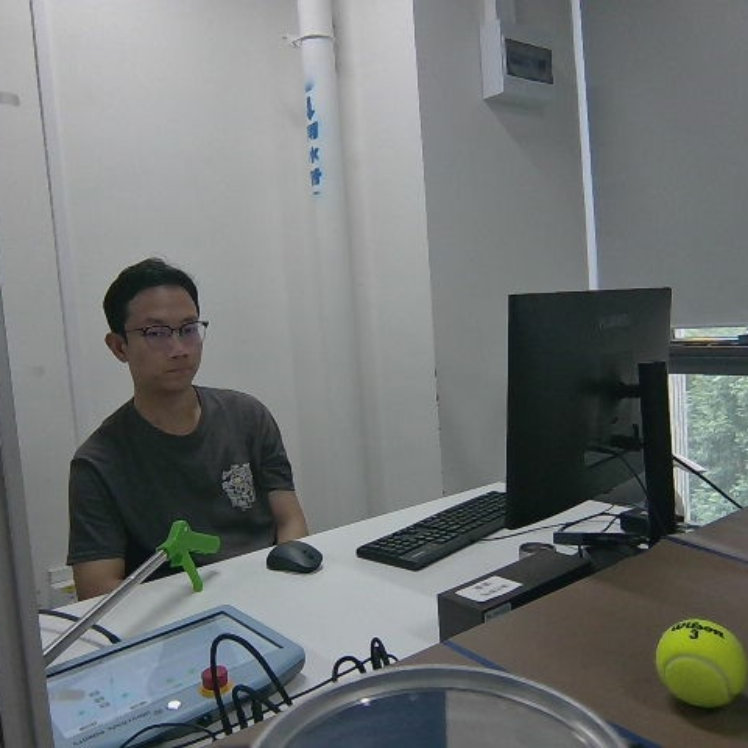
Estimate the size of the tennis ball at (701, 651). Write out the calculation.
Physical span ~ 6.7 cm
Endpoints: (701, 619), (701, 706)
Span in the image = 706 - 619 = 87 px
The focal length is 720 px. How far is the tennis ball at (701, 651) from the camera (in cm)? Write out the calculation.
Distance = focal length * physical span / span in the image = 720 * 6.7 / 87 = 55.4 cm
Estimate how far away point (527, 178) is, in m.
2.64
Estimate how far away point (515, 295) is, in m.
0.95
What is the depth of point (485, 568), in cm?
119.4
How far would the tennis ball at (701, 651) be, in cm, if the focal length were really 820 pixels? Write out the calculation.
Distance = focal length * physical span / span in the image = 820 * 6.7 / 87 = 63.1 cm
